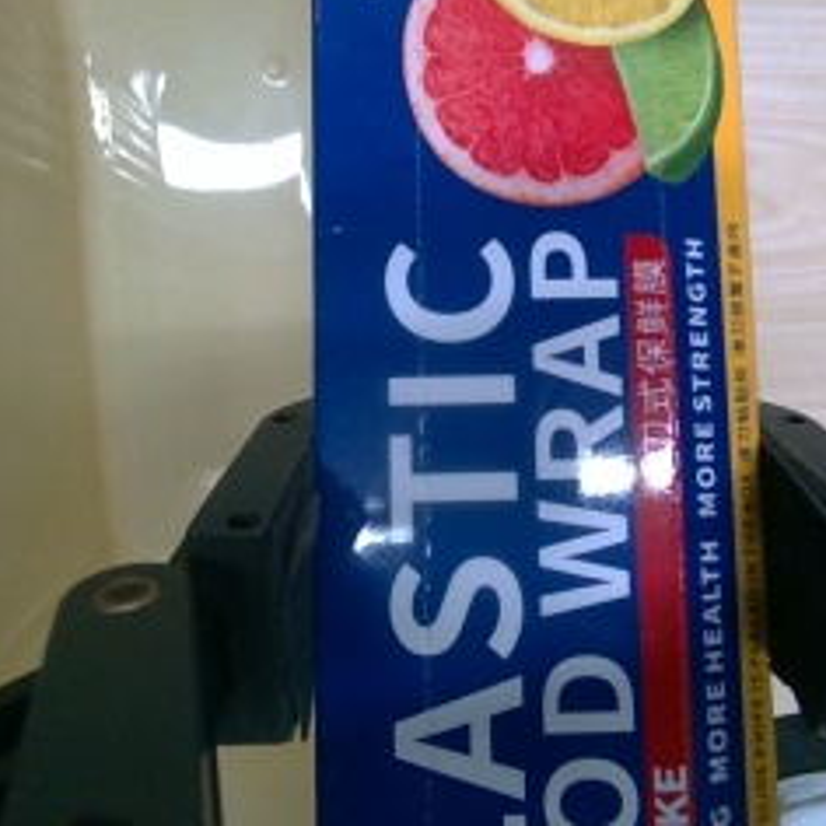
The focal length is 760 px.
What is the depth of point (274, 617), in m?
0.072
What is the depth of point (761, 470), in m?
0.089
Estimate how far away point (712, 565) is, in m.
0.086
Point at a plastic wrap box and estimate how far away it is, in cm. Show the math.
Pixel: (519, 421)
Opposite edges: (317, 407), (758, 404)
Size in pixels = √((758 - 317)² + (407 - 404)²) = 441 px
True size ≈ 5.1 cm
Depth = focal length · true size / size in pixels = 760 · 5.1 / 441 = 8.8 cm
